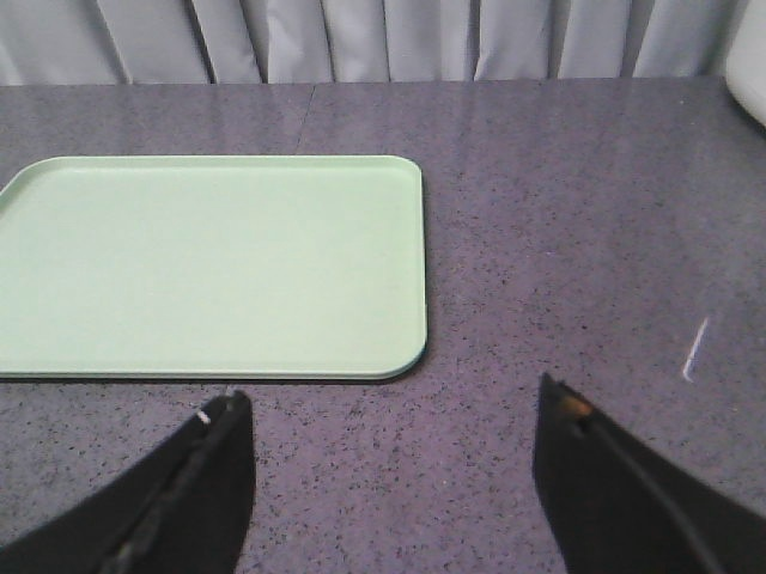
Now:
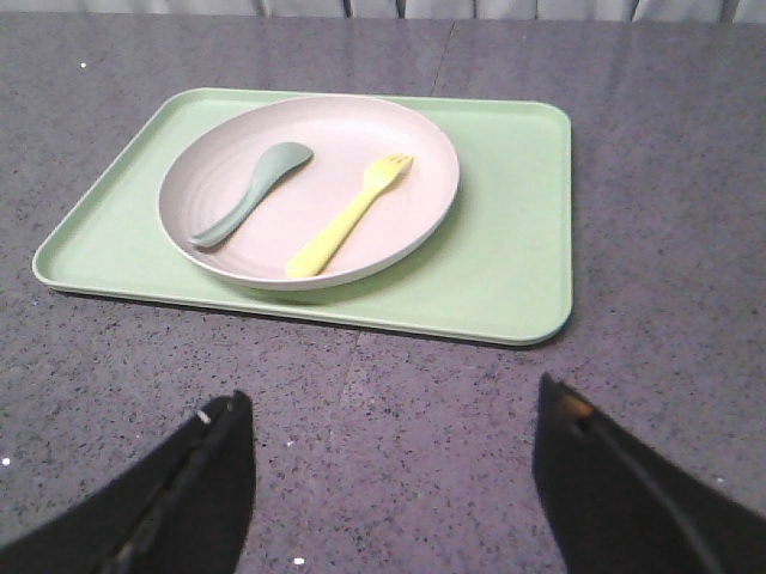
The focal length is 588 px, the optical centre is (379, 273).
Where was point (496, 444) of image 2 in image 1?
[362, 476]
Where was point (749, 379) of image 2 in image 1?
[582, 387]
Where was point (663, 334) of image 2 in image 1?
[508, 354]
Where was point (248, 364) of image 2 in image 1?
[109, 430]
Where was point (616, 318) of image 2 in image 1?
[468, 345]
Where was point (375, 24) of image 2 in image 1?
[239, 89]
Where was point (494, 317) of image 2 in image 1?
[358, 355]
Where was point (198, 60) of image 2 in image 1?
[57, 129]
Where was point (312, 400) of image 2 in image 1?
hidden
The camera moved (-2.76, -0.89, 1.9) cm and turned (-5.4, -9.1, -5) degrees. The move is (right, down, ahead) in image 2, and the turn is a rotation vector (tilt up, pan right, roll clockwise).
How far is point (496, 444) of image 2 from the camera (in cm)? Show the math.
In image 1: (362, 476)
Lens distortion: small
Corrected for the turn = (362, 476) rotated by (5.4, 9.1, 5) degrees = (440, 419)
Parallax in x = 440 - 496 = -56 px
Pixels from centre = 440 - 379 = 61 px
Depth = (focal length × move right - pixels from centre × move ahead) / parallax = (588 × (-2.76) - 61 × 1.9) / (-56) = (-1622.88 - 115.9) / (-56) = -1738.78 / (-56) = 31.0 cm
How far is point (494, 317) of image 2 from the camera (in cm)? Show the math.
In image 1: (358, 355)
Lens distortion: small
Corrected for the turn = (358, 355) rotated by (5.4, 9.1, 5) degrees = (447, 301)
Parallax in x = 447 - 494 = -47 px
Pixels from centre = 447 - 379 = 68 px
Depth = (focal length × move right - pixels from centre × move ahead) / parallax = (588 × (-2.76) - 68 × 1.9) / (-47) = (-1622.88 - 129.2) / (-47) = -1752.08 / (-47) = 37.3 cm
